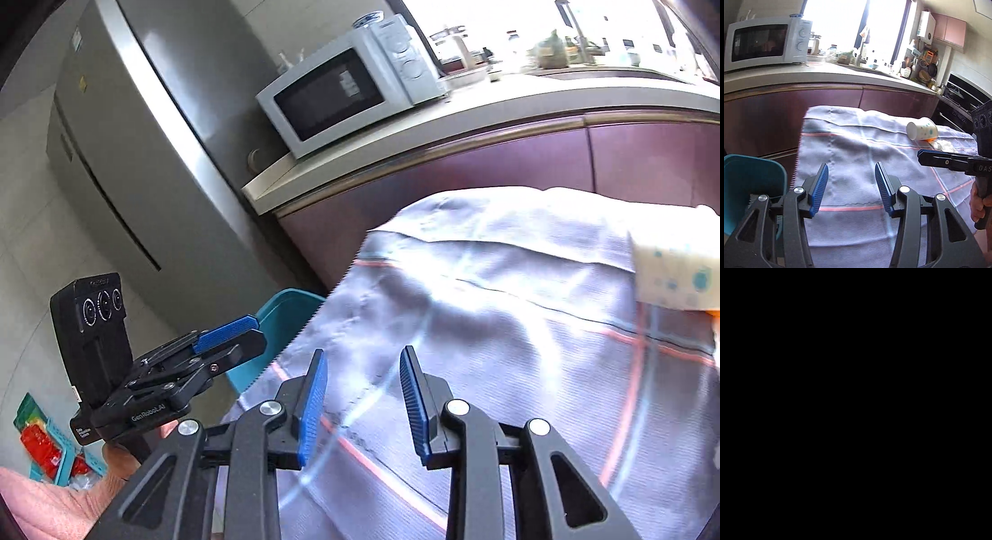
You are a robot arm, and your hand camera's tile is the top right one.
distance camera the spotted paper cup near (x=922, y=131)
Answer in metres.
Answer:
0.314
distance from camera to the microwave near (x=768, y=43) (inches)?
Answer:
13.7
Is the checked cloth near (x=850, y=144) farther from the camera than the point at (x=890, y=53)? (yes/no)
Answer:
no
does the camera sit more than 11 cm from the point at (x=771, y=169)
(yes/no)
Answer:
yes
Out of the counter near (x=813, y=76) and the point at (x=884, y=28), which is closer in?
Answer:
counter near (x=813, y=76)
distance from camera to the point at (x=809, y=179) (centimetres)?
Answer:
9.1
